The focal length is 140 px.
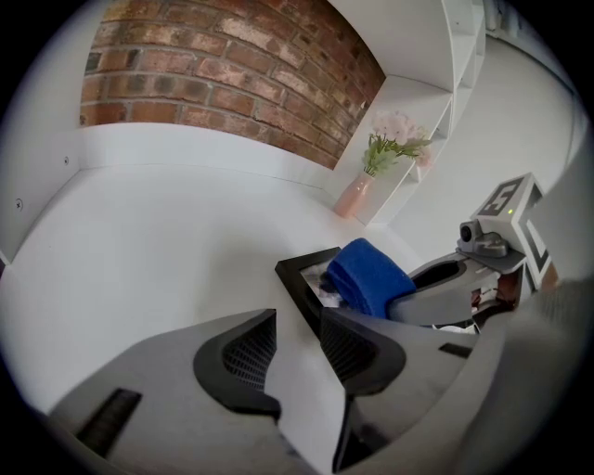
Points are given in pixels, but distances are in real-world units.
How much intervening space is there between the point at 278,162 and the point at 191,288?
36.7cm

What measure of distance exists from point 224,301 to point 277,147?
45.7 centimetres

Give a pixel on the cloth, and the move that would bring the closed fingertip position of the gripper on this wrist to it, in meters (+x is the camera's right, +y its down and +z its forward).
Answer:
(371, 275), offset (0.060, -0.019, 0.007)

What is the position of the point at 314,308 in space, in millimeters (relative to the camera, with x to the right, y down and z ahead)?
(15, 63, 116)

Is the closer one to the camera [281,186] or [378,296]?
[378,296]

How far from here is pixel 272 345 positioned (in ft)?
0.32

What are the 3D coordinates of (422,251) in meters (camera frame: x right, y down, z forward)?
(0.589, 0.067, 0.526)

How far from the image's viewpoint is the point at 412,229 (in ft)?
1.84

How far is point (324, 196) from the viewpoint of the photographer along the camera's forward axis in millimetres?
460

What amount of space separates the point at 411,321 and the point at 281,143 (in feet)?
1.66

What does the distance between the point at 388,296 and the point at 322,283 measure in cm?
6.7

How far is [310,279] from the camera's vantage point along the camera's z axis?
0.471 feet

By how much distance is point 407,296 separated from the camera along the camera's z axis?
0.10 metres

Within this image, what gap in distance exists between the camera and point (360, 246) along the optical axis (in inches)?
5.08

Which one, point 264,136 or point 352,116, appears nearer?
point 264,136

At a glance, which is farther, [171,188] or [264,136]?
[264,136]

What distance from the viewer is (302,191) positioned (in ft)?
1.26

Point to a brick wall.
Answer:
(223, 65)

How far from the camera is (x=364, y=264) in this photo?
4.73 inches
